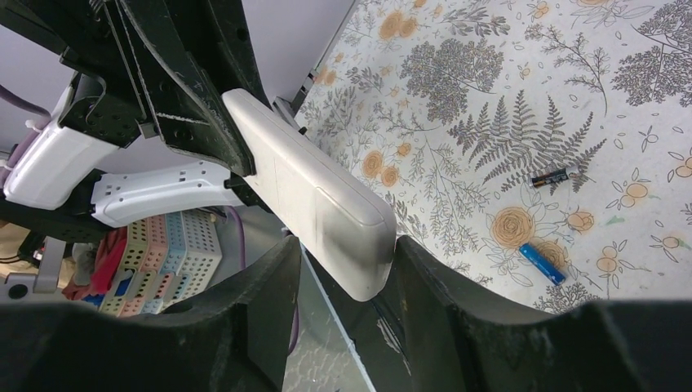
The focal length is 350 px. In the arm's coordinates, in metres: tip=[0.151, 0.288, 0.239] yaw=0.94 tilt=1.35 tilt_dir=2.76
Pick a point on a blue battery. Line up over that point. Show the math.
Blue battery: pixel (530, 252)
Going straight down, the gripper lands at: (347, 243)
Offset right in the picture ≈ -0.010 m (measured in the arm's xy plane; from this camera angle, the point appears right of the landing spot)
Offset up in the picture ≈ 0.030 m (measured in the arm's xy plane; from this camera angle, the point appears below the landing spot)
Picture right, in the arm's axes = (cos(yaw), sin(yaw)) = (cos(0.94), sin(0.94)) = (0.590, 0.808)
Picture up, in the arm's axes = (-sin(yaw), cos(yaw)) = (-0.808, 0.590)
Move = offset right × picture right + offset up × picture up = -0.010 × (0.590, 0.808) + 0.030 × (-0.808, 0.590) = (-0.030, 0.010) m
Target = tip + move = (0.151, 0.288) + (-0.030, 0.010) = (0.121, 0.298) m
Distance to move = √((-0.030)² + 0.010²) = 0.032 m
Lined up to begin with (within 0.02 m)? 0.032 ≥ 0.02, so no
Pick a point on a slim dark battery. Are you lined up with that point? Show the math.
Slim dark battery: pixel (568, 173)
Going straight down, the gripper lands at: (347, 243)
Offset right in the picture ≈ 0.031 m
Offset up in the picture ≈ 0.095 m
Picture right, in the arm's axes = (cos(yaw), sin(yaw)) = (cos(0.94), sin(0.94)) = (0.590, 0.808)
Picture up, in the arm's axes = (-sin(yaw), cos(yaw)) = (-0.808, 0.590)
Move = offset right × picture right + offset up × picture up = 0.031 × (0.590, 0.808) + 0.095 × (-0.808, 0.590) = (-0.058, 0.081) m
Target = tip + move = (0.151, 0.288) + (-0.058, 0.081) = (0.093, 0.369) m
Distance to move = √((-0.058)² + 0.081²) = 0.100 m
Lined up (within 0.02 m)? 0.100 ≥ 0.02, so no
